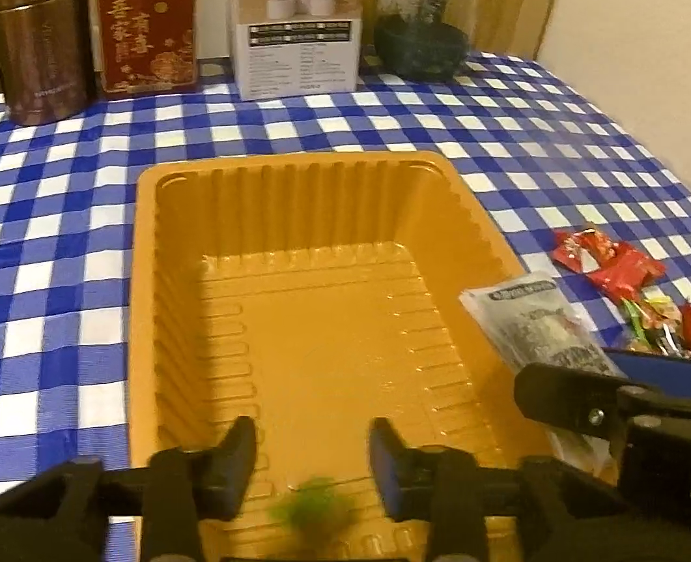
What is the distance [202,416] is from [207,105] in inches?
14.42

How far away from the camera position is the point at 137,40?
440 mm

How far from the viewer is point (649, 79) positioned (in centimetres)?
55.5

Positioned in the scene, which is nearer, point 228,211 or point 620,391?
point 620,391

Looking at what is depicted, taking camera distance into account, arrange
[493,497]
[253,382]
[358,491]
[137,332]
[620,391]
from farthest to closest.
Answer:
1. [253,382]
2. [358,491]
3. [137,332]
4. [620,391]
5. [493,497]

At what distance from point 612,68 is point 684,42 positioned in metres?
0.145

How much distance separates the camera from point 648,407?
103 mm

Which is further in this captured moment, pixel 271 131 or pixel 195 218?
pixel 271 131

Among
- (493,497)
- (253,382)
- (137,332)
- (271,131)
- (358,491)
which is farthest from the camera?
(271,131)

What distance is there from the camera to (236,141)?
0.448 meters

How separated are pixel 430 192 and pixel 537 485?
0.919 ft

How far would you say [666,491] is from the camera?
8.0 centimetres

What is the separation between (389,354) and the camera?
0.989 feet

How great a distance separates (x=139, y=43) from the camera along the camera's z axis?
17.43 inches

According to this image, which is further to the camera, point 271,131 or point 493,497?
point 271,131

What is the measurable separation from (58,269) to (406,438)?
0.263m

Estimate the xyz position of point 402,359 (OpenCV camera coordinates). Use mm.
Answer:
(36, 49, 300)

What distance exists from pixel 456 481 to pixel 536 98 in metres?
0.669

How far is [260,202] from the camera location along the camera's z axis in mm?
323

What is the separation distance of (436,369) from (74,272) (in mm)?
256

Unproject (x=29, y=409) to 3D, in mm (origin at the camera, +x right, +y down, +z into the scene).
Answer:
(-183, 72, 231)

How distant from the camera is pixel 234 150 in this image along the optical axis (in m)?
0.437

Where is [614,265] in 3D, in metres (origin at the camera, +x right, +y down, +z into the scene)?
(0.224, -0.015, 0.360)
